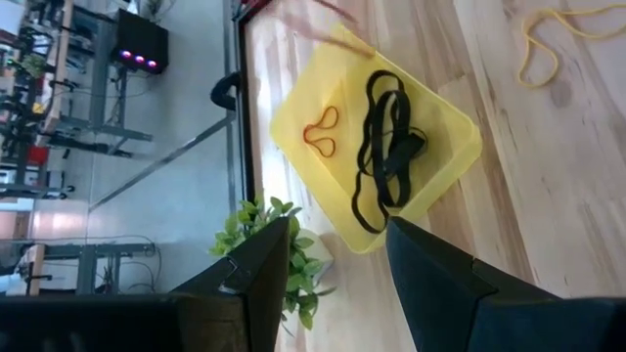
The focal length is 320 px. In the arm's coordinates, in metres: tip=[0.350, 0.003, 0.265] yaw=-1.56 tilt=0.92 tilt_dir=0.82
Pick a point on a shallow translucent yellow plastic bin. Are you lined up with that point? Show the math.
Shallow translucent yellow plastic bin: pixel (331, 82)
Spot straight below the gripper: (524, 246)
Offset right in the image ≈ -0.214 m
Offset up in the image ≈ 0.248 m
Image right, in the arm's axes = (cos(yaw), sin(yaw)) = (cos(-1.56), sin(-1.56)) = (0.011, -1.000)
Image up, in the arm's axes = (-sin(yaw), cos(yaw)) = (1.000, 0.011)
Move = offset right × image right + offset up × image up = -0.214 × (0.011, -1.000) + 0.248 × (1.000, 0.011) = (0.246, 0.217) m
New position = tip + move = (0.350, 0.003) + (0.246, 0.217) = (0.596, 0.220) m
Distance to move = √(0.246² + 0.217²) = 0.328 m
Lined up (within 0.02 m)? 0.328 ≥ 0.02, so no
